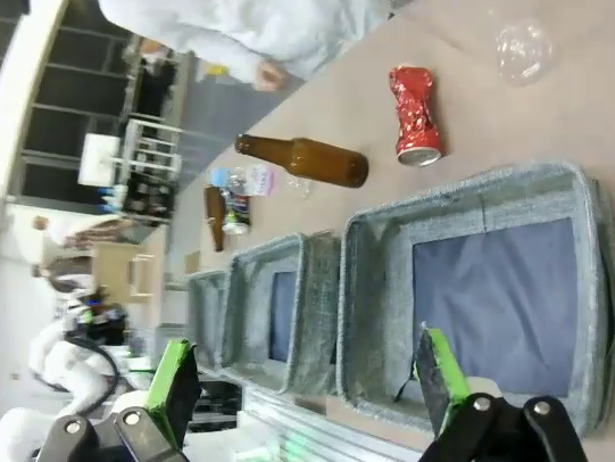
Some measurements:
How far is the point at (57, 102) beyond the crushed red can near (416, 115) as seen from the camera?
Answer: 3.94 m
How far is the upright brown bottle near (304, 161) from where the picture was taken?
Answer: 0.54 m
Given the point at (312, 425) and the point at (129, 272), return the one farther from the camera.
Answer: the point at (129, 272)
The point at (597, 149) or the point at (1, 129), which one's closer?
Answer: the point at (597, 149)
